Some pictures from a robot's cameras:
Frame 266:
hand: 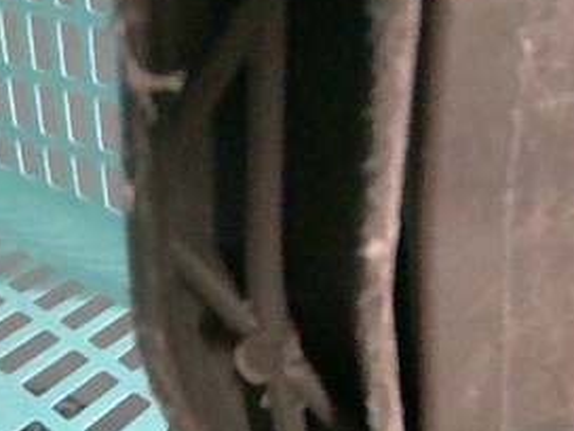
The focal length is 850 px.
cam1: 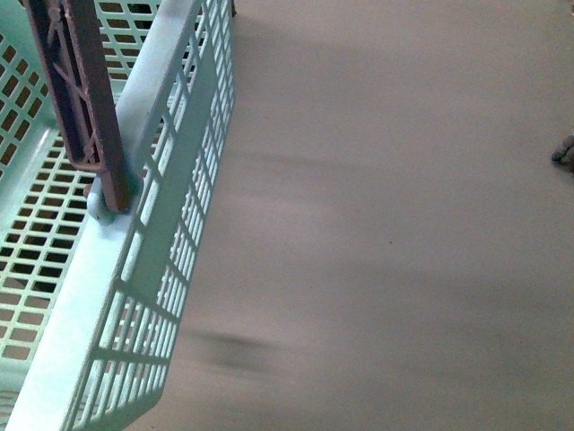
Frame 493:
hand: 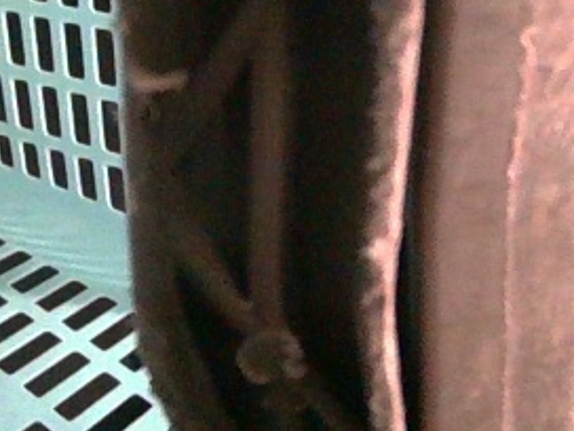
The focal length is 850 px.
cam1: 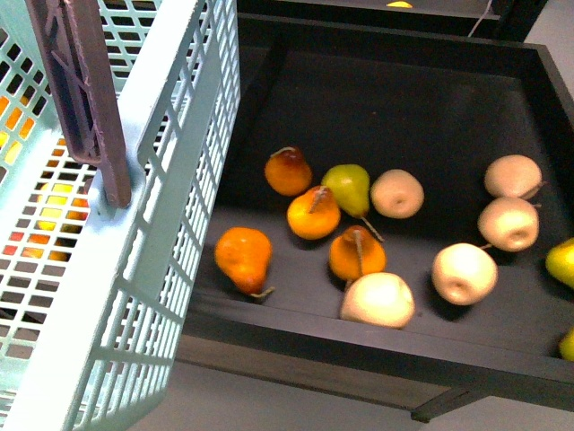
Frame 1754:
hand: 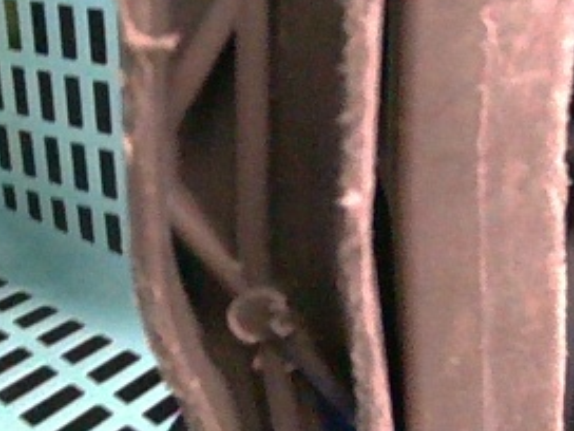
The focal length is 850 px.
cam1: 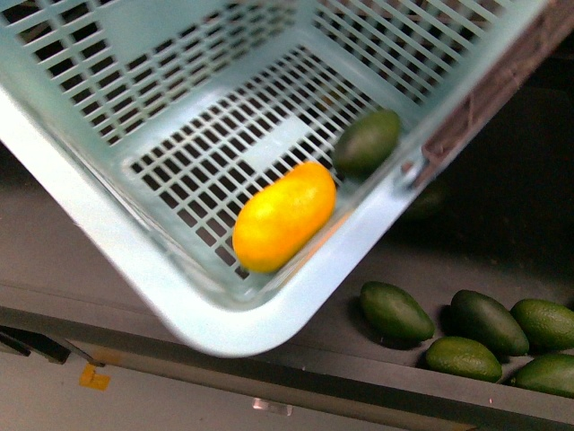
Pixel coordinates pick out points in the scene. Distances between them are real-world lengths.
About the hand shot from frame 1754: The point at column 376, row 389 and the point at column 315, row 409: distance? 0.7 centimeters
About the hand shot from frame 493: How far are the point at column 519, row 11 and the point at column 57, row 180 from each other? About 30.4 centimeters.
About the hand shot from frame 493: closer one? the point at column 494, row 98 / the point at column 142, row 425 Closer: the point at column 494, row 98
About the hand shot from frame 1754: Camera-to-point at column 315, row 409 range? I'd say 7.6 centimeters.
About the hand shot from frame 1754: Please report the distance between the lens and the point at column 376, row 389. The depth is 7.1 centimeters.
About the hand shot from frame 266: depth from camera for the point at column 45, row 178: Maybe 34.3 centimeters.
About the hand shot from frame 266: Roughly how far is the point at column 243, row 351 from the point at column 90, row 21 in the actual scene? They're about 24.3 centimeters apart.
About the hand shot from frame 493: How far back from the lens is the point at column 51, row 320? Estimated at 31.1 centimeters.
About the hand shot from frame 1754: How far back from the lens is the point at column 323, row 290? Somewhere near 7.6 centimeters.
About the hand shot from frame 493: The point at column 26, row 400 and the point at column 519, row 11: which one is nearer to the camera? Closer: the point at column 519, row 11
